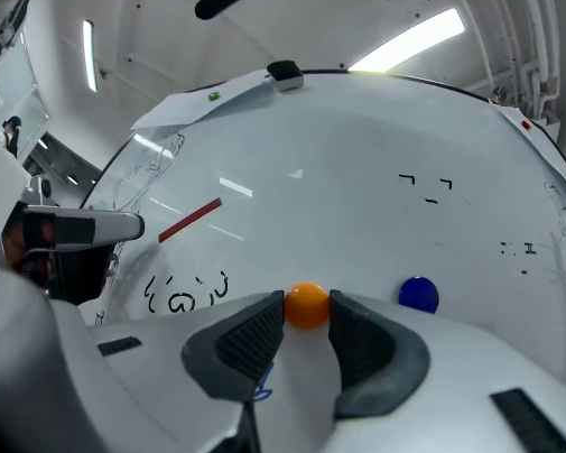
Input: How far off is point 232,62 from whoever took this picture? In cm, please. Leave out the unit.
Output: 170.4
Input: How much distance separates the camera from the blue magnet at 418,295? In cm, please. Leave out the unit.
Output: 9.0
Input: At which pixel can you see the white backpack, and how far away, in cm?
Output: not in the image
